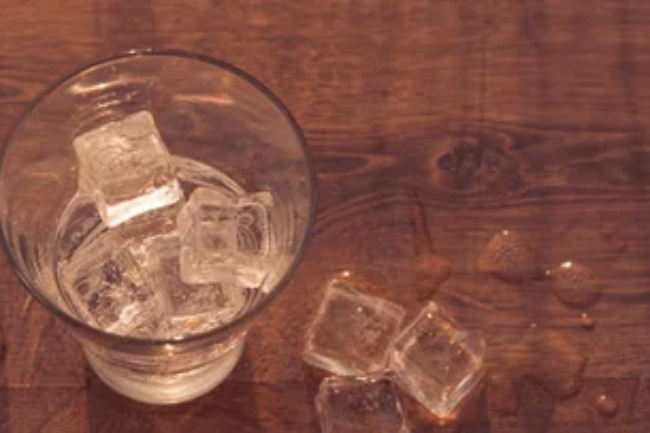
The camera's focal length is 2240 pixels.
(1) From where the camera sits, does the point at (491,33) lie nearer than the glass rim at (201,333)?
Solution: no
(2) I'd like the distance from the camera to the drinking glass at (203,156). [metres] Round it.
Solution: roughly 0.70 m
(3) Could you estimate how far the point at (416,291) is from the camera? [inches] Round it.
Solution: roughly 28 in
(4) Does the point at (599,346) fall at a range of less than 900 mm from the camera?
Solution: yes
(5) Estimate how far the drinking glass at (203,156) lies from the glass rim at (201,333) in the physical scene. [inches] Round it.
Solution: roughly 4 in
